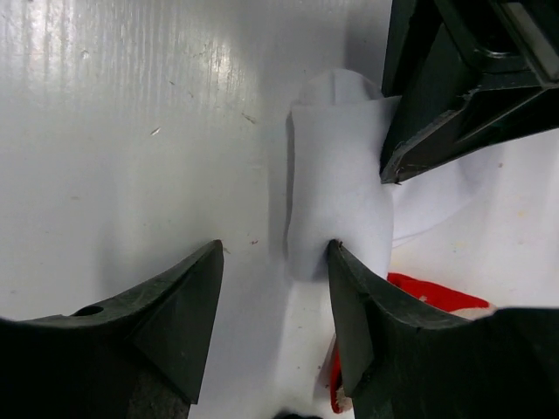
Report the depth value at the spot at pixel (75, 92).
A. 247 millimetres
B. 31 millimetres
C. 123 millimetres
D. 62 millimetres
C
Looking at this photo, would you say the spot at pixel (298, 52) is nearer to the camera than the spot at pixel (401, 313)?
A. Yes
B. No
B
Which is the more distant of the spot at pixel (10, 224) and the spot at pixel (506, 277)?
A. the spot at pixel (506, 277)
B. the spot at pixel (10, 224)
A
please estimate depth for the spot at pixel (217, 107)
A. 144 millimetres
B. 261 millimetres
A
